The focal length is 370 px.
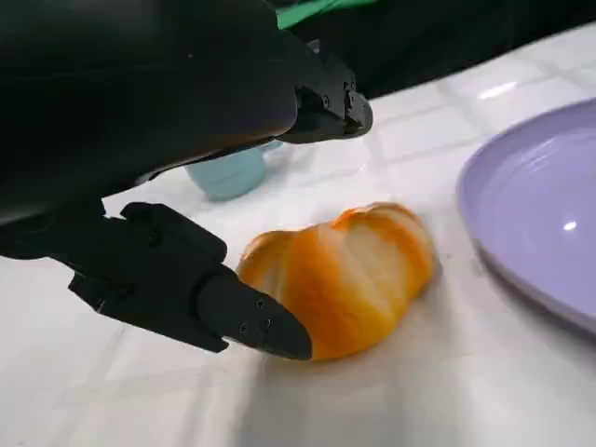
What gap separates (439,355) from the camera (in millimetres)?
151

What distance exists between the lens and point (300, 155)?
376mm

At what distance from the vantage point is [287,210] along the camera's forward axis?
29.1cm

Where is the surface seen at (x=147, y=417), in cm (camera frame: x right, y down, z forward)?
(-7.4, 9.2, 17.2)

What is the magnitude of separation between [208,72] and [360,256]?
108 millimetres

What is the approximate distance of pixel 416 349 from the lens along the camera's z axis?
0.156m

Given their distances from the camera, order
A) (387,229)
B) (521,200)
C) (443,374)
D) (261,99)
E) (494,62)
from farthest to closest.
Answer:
(494,62) → (521,200) → (387,229) → (443,374) → (261,99)

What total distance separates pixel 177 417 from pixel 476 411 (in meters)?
0.127

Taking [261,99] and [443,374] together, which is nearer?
[261,99]

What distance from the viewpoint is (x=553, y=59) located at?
1.216 ft

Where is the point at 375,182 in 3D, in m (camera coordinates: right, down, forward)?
(0.056, -0.032, 0.282)

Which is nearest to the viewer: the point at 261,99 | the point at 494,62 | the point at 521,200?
the point at 261,99

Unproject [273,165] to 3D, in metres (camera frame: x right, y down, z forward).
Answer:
(-0.030, -0.061, 0.377)

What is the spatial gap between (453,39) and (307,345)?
599 millimetres

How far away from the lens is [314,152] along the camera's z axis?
1.217ft

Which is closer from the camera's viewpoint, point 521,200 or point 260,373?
point 260,373

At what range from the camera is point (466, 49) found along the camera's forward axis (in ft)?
1.885

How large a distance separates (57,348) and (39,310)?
6.9 cm

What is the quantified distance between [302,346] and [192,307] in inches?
1.94

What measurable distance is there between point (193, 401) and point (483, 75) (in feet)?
1.361

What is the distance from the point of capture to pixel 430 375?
0.475 ft

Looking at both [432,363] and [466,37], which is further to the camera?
[466,37]

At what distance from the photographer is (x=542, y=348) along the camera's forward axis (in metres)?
0.139
